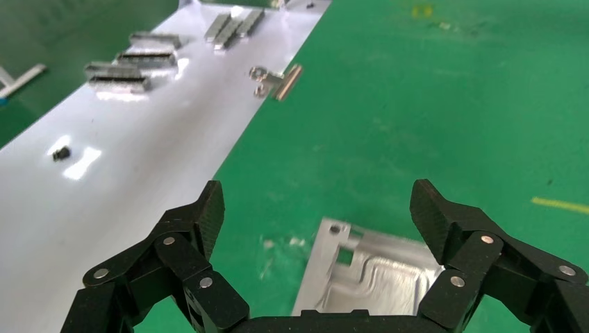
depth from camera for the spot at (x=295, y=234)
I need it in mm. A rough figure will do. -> Approximately 259 mm
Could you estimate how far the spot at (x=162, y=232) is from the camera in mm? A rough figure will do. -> Approximately 115 mm
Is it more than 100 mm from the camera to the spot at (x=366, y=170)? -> Yes
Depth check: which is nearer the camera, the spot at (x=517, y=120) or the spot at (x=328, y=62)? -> The spot at (x=517, y=120)
